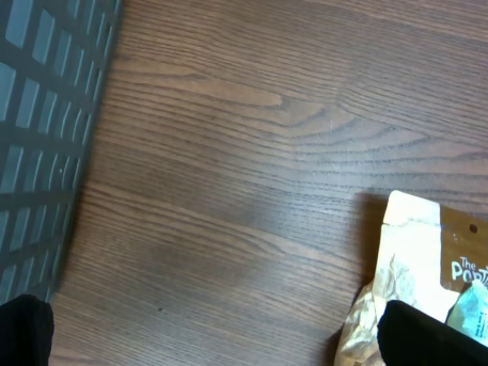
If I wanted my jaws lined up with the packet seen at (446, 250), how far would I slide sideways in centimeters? right by 17.6
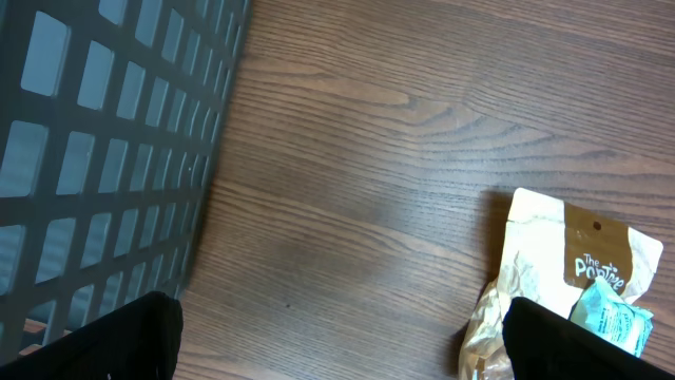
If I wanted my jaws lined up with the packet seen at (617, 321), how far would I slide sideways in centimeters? right by 19.6
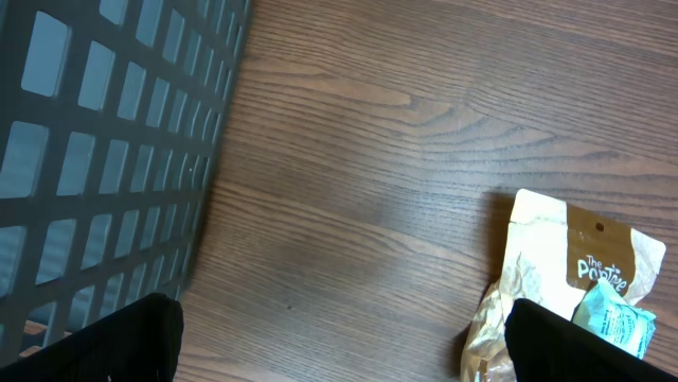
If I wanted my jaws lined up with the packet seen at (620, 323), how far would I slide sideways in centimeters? right by 19.6
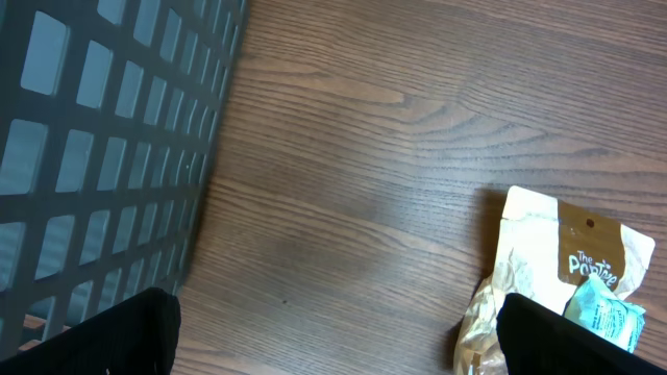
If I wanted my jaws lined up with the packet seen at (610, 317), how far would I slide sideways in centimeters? right by 19.5
